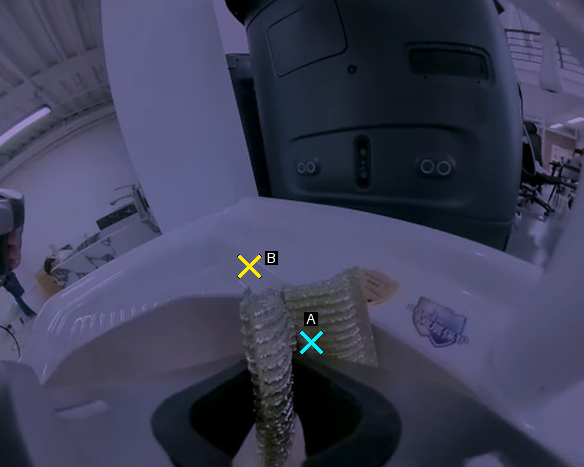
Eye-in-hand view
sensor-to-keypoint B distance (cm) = 20
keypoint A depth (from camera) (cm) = 9
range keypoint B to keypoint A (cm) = 13
